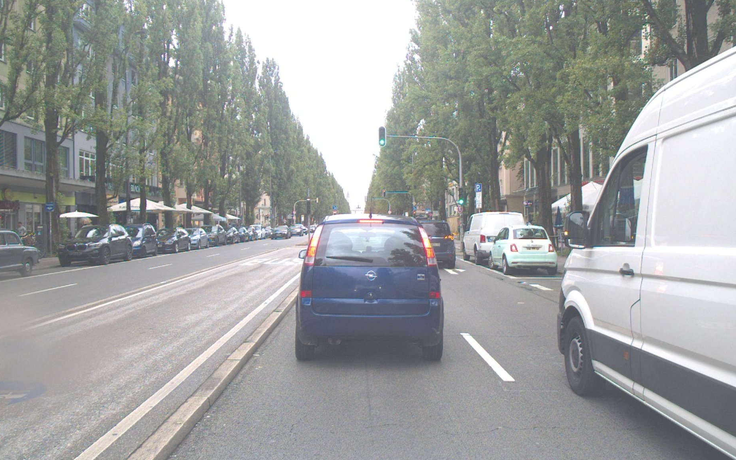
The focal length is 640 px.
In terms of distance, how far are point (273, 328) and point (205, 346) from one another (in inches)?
61.4

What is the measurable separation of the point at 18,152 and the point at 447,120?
1248 inches

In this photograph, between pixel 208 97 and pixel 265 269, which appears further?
pixel 208 97

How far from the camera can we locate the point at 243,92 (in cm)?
7815

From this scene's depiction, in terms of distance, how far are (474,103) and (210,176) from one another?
28417 mm

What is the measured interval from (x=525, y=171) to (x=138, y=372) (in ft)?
203

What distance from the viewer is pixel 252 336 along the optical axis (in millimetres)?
8190

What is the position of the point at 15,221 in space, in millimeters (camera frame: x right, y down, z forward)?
(-22508, -500, 41250)

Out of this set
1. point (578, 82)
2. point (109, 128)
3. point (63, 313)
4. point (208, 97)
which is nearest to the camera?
point (63, 313)

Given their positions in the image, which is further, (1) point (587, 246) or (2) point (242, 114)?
(2) point (242, 114)

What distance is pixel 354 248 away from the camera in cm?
812

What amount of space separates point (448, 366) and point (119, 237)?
2469 centimetres

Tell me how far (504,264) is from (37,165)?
3579 cm

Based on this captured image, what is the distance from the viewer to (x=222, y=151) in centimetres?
6980

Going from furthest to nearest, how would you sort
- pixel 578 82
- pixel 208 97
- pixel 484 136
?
pixel 208 97 → pixel 484 136 → pixel 578 82

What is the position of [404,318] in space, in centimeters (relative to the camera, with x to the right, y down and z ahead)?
(39, 88, 677)

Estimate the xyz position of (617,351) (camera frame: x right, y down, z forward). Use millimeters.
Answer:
(1969, 916, 5063)

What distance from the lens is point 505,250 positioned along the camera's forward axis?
20.1 meters

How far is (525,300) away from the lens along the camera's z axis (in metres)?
13.2

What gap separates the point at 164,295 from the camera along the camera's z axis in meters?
13.0

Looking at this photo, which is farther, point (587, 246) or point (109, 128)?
point (109, 128)

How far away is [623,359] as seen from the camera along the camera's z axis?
5.04 meters

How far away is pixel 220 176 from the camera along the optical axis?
70.0 meters
